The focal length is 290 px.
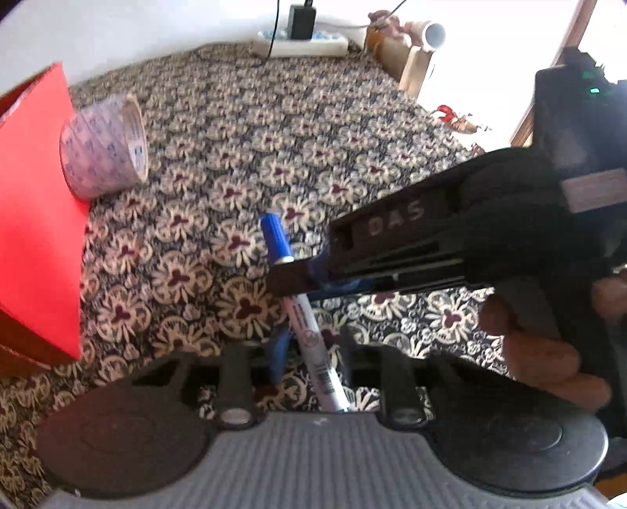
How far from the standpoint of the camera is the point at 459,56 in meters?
0.632

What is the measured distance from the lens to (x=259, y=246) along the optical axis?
0.647 feet

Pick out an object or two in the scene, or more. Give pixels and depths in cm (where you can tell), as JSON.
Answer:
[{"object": "blue cap", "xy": [277, 239], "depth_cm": 15.9}, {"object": "white power strip", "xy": [299, 45], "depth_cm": 39.1}, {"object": "red box", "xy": [35, 219]}]

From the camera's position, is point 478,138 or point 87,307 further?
point 478,138

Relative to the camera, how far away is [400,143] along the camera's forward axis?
0.969 feet

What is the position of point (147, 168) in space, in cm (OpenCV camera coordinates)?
(-15.9, -8.3, 22.1)

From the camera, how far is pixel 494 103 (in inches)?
32.99

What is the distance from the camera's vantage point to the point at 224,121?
0.277 metres

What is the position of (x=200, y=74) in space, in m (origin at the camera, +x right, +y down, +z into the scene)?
(-0.185, -0.281, 0.346)

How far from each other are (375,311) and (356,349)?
0.085 meters

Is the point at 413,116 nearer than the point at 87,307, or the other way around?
the point at 87,307

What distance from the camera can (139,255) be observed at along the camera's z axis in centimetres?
17.8

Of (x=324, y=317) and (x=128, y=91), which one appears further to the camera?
(x=128, y=91)

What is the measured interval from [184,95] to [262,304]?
1.026 feet

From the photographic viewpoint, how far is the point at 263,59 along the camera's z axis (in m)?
0.397

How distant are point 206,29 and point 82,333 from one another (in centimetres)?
57.1

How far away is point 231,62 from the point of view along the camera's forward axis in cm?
38.1

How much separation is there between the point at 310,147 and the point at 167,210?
14.5cm
